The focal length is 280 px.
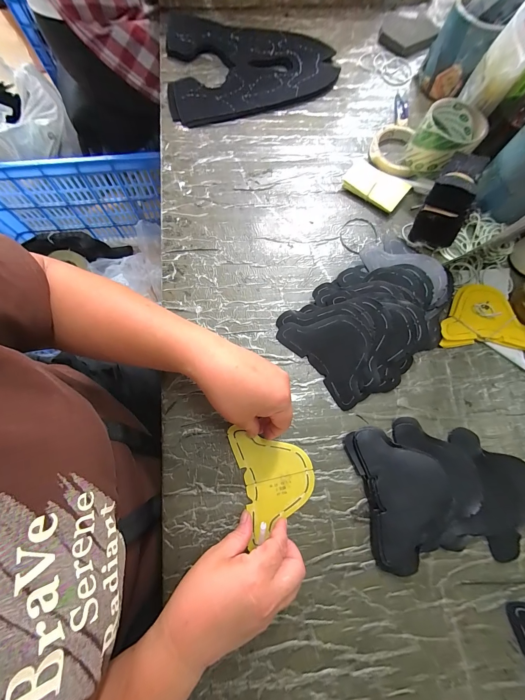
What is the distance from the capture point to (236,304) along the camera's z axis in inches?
15.11

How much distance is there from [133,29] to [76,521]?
86.7cm

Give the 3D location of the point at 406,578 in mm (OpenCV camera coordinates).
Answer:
(158, 251, 304)

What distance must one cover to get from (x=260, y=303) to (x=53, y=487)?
290mm

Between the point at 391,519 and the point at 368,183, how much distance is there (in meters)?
0.465

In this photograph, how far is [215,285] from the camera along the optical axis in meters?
0.390

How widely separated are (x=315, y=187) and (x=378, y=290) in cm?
21.2

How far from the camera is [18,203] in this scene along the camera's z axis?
0.717m

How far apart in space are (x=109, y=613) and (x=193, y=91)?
68.4 cm

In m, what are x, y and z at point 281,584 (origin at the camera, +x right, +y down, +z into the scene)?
(0.017, 0.211, 0.249)

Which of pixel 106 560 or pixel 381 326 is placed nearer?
pixel 106 560

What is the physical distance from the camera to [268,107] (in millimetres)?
476

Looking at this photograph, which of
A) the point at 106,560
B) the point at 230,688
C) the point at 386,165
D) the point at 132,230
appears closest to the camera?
the point at 106,560

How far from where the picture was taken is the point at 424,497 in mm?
311

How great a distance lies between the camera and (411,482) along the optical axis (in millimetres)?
317

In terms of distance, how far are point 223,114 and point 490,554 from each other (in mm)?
720

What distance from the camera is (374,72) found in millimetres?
515

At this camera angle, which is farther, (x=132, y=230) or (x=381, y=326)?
(x=132, y=230)

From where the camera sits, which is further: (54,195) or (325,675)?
(54,195)

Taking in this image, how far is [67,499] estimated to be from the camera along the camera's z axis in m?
0.198

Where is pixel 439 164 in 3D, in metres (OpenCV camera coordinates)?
(0.261, -0.274, 0.409)

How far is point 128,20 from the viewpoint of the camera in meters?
0.559

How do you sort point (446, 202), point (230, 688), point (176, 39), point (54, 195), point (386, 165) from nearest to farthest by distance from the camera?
point (230, 688) < point (446, 202) < point (386, 165) < point (176, 39) < point (54, 195)
